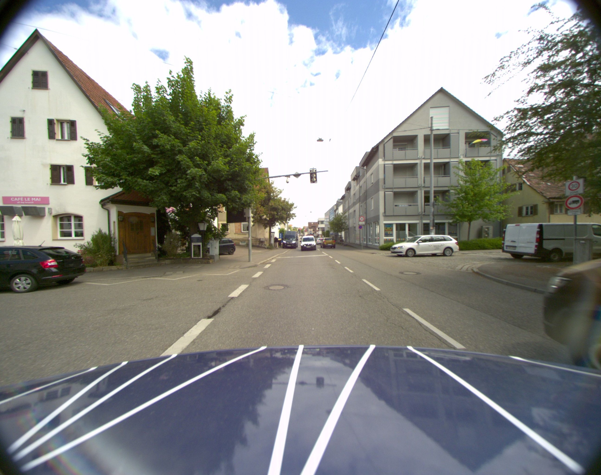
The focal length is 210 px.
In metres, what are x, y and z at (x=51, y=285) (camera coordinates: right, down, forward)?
(-7.98, 1.45, 6.73)

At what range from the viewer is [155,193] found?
8.82 meters

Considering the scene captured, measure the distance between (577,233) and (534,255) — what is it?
215 cm

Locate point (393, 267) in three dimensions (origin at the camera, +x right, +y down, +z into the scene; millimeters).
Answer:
(4689, 1407, 10763)

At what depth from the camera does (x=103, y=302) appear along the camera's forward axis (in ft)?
19.0

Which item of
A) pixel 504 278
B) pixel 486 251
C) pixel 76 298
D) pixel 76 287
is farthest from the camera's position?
pixel 486 251

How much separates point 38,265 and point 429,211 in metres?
26.3

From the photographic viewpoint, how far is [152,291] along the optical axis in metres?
7.07

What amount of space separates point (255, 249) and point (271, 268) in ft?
50.7

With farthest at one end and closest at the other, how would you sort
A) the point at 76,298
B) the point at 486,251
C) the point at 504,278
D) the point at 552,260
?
the point at 486,251, the point at 552,260, the point at 504,278, the point at 76,298

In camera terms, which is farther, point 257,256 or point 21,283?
point 257,256

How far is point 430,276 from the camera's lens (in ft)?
27.4

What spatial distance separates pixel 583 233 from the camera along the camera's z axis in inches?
403

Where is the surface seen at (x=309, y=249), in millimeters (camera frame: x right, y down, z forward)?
(896, 1183, 25445)

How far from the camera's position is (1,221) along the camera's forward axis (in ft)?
38.6

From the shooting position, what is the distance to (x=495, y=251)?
1766 cm

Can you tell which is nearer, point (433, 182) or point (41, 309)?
point (41, 309)

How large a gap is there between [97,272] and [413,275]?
14655 millimetres

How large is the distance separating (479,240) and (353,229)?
20.4m

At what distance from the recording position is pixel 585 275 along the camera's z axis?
6444mm

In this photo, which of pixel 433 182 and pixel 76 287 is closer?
pixel 76 287

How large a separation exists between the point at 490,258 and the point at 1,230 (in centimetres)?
2837

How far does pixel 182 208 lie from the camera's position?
472 inches
